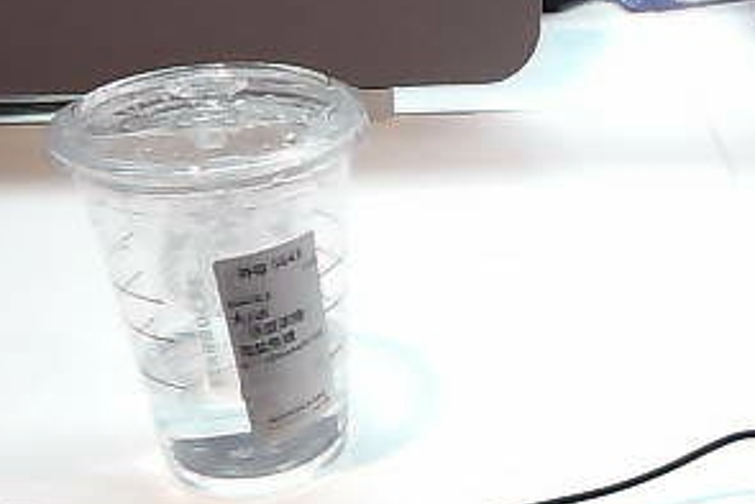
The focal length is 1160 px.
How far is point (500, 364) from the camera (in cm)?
45.4
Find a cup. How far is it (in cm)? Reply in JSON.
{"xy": [211, 167], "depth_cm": 32.2}
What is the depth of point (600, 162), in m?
0.646
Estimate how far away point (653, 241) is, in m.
0.551
